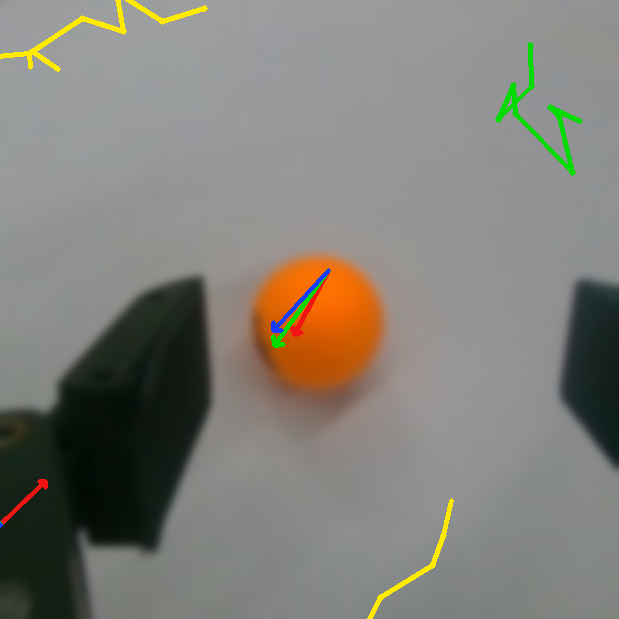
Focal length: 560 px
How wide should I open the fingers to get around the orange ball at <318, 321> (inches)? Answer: 1.5 inches
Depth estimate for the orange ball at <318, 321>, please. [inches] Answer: 6.2 inches
